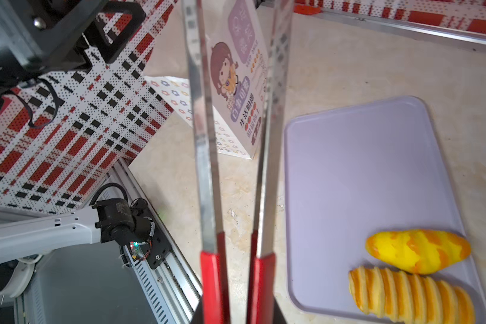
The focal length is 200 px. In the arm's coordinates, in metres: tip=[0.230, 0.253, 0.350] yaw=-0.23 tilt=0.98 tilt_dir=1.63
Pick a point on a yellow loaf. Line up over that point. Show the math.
Yellow loaf: pixel (420, 302)
Going straight down, the gripper lands at: (304, 282)
Offset right in the picture ≈ 0.155 m
Offset up in the picture ≈ -0.023 m
Picture right, in the arm's axes = (cos(yaw), sin(yaw)) = (cos(-0.23), sin(-0.23)) = (0.974, -0.228)
Picture up, in the arm's axes = (-sin(yaw), cos(yaw)) = (0.228, 0.974)
Move = offset right * picture right + offset up * picture up = 0.155 * (0.974, -0.228) + (-0.023) * (0.228, 0.974) = (0.146, -0.058) m
Target = tip + move = (0.230, 0.253) + (0.146, -0.058) = (0.376, 0.195) m
Distance to move = sqrt(0.146^2 + (-0.058)^2) = 0.157 m
Lined up to begin with (within 0.02 m)? 0.157 >= 0.02, so no
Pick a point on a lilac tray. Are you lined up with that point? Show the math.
Lilac tray: pixel (367, 176)
Going straight down, the gripper lands at: (304, 282)
Offset right in the picture ≈ 0.143 m
Offset up in the picture ≈ 0.171 m
Picture right, in the arm's axes = (cos(yaw), sin(yaw)) = (cos(-0.23), sin(-0.23)) = (0.974, -0.228)
Picture up, in the arm's axes = (-sin(yaw), cos(yaw)) = (0.228, 0.974)
Move = offset right * picture right + offset up * picture up = 0.143 * (0.974, -0.228) + 0.171 * (0.228, 0.974) = (0.178, 0.134) m
Target = tip + move = (0.230, 0.253) + (0.178, 0.134) = (0.408, 0.387) m
Distance to move = sqrt(0.178^2 + 0.134^2) = 0.223 m
Lined up (within 0.02 m)? 0.223 >= 0.02, so no
